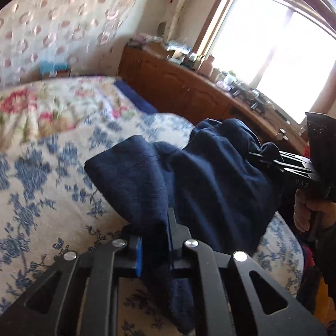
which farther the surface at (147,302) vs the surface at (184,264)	The surface at (147,302)
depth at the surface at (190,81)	119.2 cm
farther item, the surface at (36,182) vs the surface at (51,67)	The surface at (51,67)
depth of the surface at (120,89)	101.2 cm
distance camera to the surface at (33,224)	10.6 cm
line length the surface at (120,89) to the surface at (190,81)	58.5 cm
